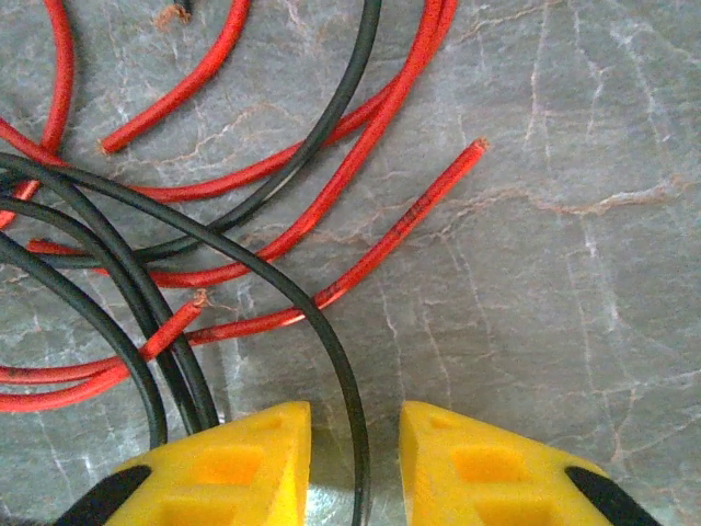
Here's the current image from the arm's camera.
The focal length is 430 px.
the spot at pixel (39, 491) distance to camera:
4.1 in.
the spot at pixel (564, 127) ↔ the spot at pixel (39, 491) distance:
5.8 in.
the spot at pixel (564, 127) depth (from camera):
3.3 in.
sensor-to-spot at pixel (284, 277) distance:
3.4 in.
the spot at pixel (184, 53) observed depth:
3.6 in.
